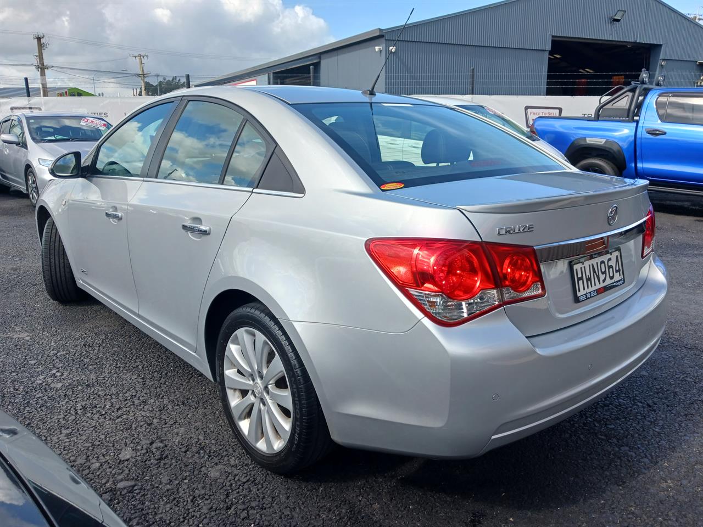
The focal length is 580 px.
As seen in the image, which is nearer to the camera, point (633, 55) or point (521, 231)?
point (521, 231)

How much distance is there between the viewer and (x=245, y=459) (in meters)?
2.56

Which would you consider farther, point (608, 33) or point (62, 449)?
point (608, 33)

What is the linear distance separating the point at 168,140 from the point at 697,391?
314 centimetres

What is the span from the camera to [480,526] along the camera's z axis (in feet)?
6.95

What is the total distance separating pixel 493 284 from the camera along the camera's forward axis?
1.87 metres

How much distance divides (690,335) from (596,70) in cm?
3897

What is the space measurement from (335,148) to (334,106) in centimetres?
53

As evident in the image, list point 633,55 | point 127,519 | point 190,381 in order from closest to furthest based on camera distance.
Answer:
point 127,519 → point 190,381 → point 633,55

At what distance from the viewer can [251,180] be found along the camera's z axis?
2.51 metres

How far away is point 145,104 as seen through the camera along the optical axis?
139 inches

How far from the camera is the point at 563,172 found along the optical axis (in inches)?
105

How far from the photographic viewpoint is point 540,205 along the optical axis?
1951mm

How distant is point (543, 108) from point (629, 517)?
14.8 metres

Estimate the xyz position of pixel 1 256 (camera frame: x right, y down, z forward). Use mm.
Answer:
(-3836, -81, 6391)

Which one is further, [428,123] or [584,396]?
[428,123]

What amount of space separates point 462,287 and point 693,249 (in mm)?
5669

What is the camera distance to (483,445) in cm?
189

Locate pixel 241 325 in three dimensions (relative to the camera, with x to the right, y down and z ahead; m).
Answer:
(-0.45, 0.25, 2.38)

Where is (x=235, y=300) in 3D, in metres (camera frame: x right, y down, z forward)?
(-0.50, 0.16, 2.53)

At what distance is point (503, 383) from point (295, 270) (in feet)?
2.71

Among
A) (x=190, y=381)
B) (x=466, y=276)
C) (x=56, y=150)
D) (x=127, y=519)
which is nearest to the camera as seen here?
(x=466, y=276)

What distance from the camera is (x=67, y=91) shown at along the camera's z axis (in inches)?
1121
